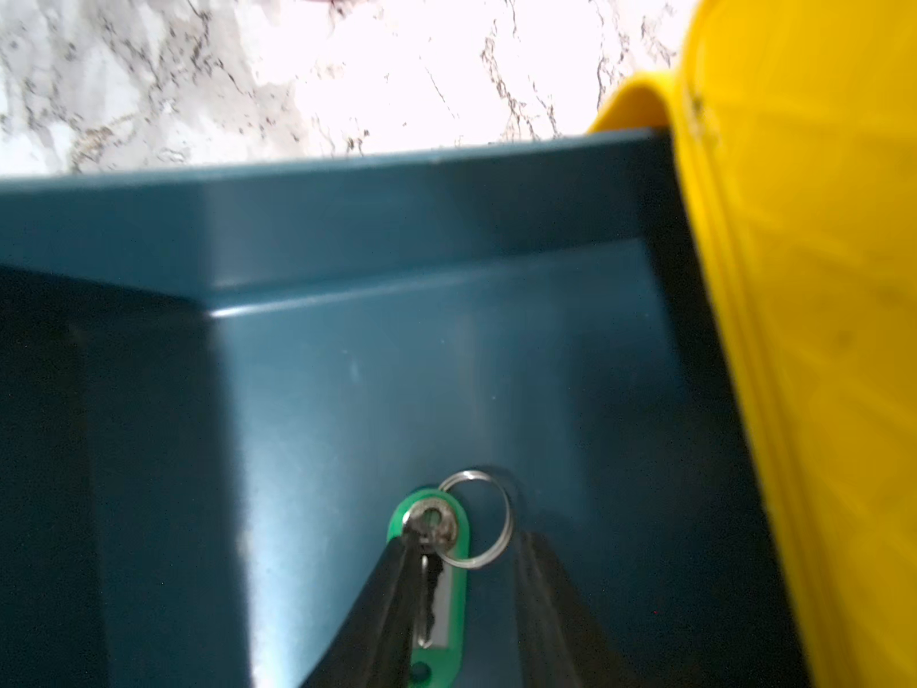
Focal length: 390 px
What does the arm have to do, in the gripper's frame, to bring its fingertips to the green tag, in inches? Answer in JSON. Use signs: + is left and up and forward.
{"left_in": 0, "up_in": -1, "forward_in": 0}
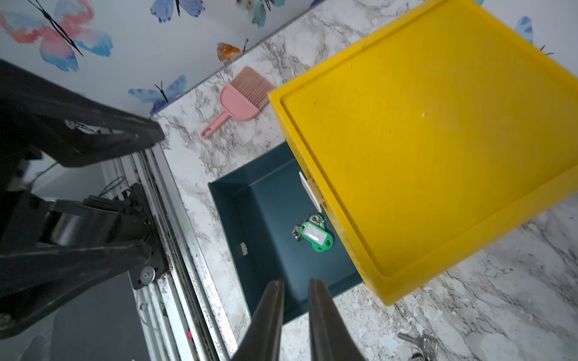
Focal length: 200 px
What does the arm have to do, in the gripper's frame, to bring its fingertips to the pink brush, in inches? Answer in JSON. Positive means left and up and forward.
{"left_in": 4, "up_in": 1, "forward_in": 17}
